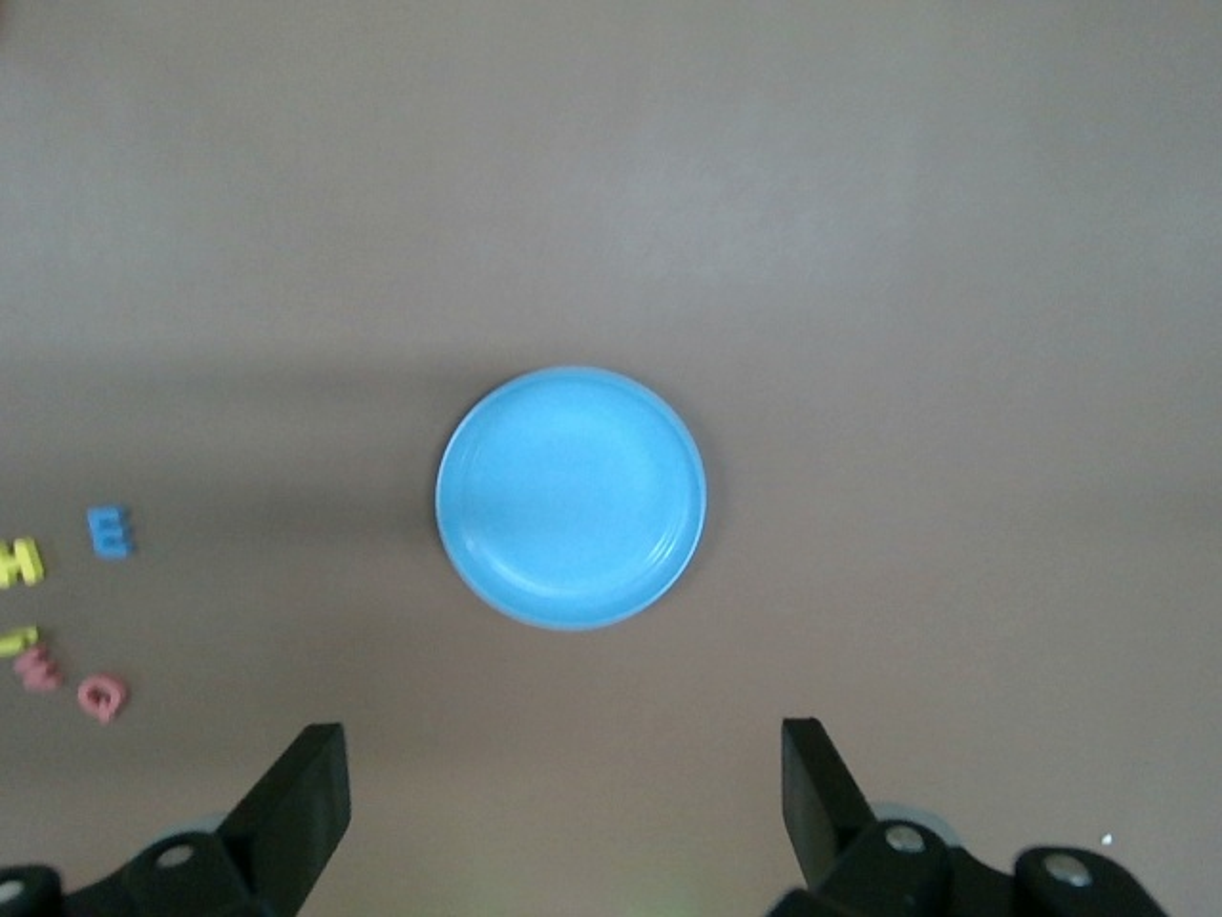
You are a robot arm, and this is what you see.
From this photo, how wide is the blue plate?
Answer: 19.8 cm
